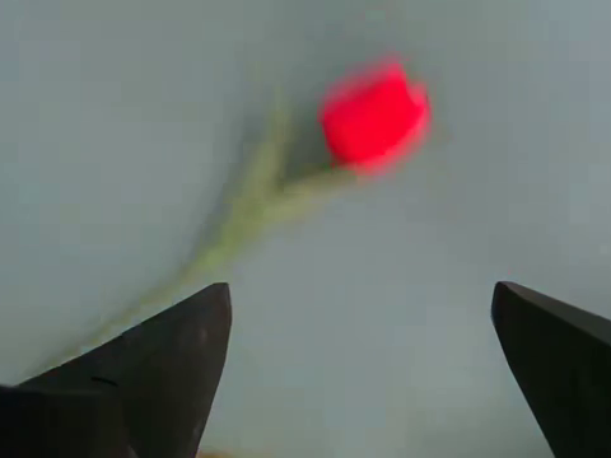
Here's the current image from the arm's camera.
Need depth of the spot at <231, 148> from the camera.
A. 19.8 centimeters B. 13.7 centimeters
A. 19.8 centimeters

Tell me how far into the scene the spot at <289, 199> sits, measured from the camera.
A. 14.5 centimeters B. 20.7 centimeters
B. 20.7 centimeters

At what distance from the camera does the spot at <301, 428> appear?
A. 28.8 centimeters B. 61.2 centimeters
A. 28.8 centimeters

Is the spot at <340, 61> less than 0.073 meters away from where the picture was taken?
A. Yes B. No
B. No

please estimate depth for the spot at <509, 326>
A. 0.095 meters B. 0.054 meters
A. 0.095 meters

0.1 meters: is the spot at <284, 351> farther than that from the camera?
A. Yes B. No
A. Yes

